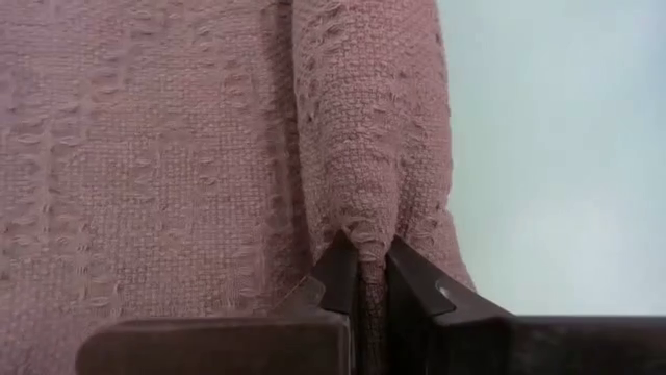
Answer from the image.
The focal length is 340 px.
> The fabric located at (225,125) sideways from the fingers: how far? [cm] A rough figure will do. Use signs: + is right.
-5
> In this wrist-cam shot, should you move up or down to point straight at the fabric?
up
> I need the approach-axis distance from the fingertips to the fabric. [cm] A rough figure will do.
3
